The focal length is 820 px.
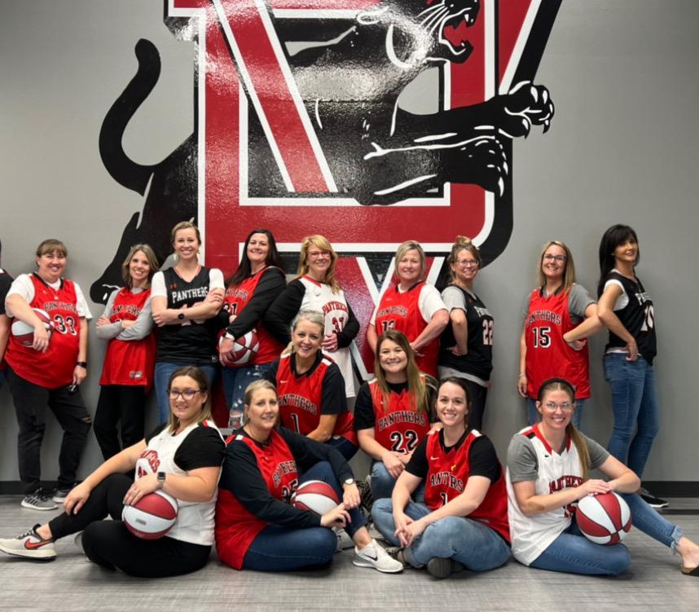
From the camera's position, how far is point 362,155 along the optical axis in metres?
5.11

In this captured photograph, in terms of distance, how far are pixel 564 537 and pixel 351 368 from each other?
175 centimetres

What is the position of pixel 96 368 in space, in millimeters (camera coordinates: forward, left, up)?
(5063, 1561, -386)

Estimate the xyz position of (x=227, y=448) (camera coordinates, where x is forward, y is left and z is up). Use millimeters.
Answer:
(3413, 506, -591)

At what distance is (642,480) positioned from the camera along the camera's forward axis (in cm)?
505

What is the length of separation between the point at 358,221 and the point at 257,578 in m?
2.44

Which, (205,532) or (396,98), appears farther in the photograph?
(396,98)

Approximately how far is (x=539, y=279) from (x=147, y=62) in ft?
9.13

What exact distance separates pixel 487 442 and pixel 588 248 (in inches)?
82.6

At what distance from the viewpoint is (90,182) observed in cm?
510

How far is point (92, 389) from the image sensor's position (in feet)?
16.6

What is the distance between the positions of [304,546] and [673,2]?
4.06 metres

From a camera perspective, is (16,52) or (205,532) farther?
(16,52)

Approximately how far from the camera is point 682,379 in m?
5.09

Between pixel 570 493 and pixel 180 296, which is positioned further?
pixel 180 296

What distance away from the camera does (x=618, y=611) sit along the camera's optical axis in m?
2.97

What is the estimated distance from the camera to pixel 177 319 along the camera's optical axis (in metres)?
4.62

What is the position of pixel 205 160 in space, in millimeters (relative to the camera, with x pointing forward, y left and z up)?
(5091, 898, 906)

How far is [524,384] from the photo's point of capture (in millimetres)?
4921

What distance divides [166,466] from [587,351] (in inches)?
106

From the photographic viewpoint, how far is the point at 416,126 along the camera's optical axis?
16.8 ft
